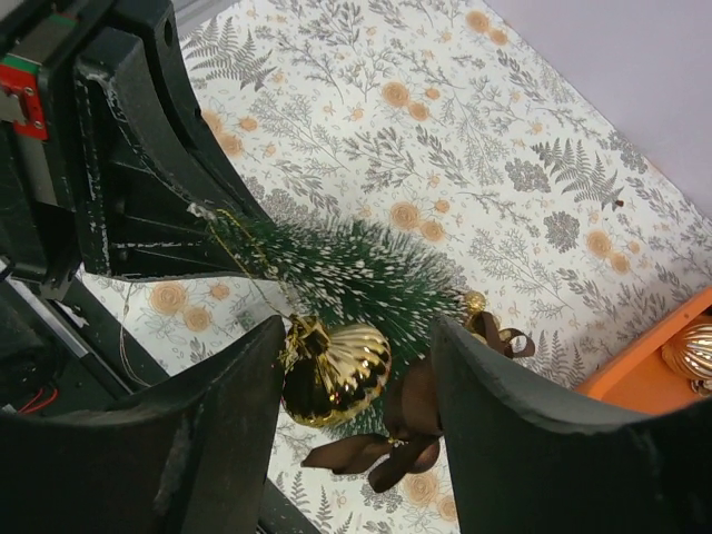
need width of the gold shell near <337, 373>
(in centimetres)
3.5 centimetres
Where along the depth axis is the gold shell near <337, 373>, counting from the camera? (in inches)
5.6 inches
